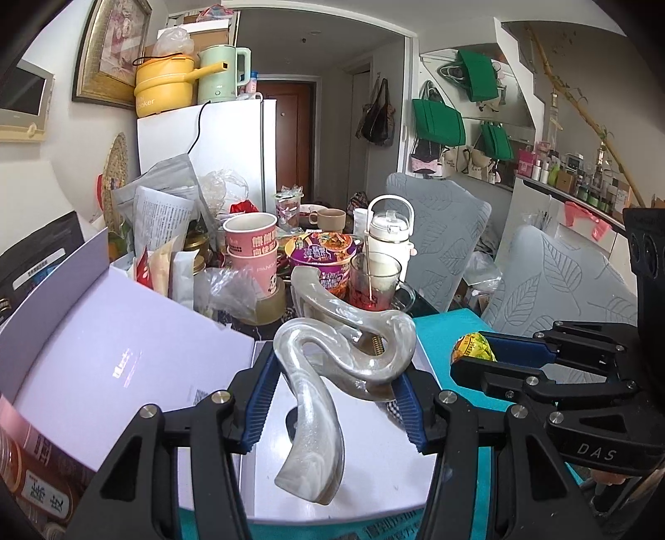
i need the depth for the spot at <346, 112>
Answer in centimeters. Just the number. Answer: 260.5
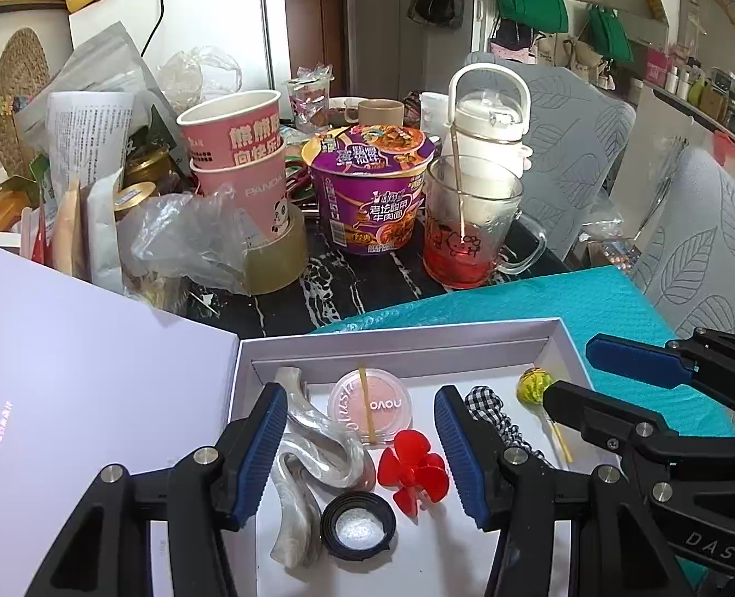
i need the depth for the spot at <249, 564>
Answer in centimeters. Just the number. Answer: 13.7
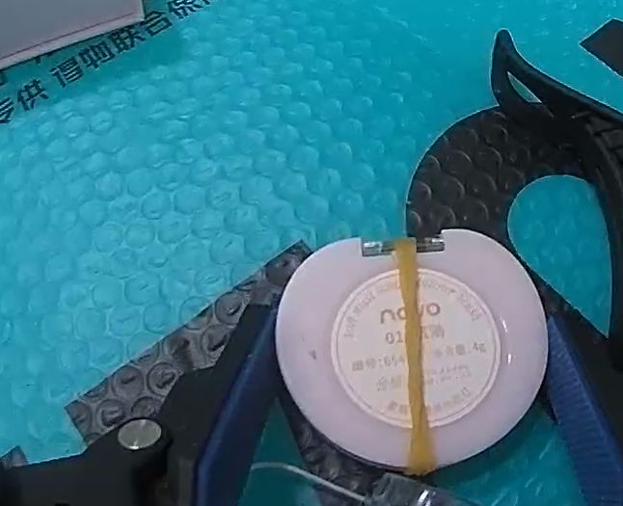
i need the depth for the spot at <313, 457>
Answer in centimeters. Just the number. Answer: 12.0
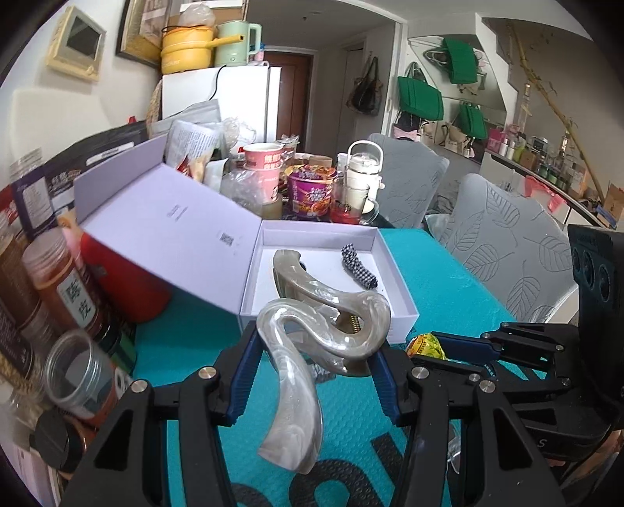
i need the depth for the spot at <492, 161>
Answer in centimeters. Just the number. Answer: 121.4
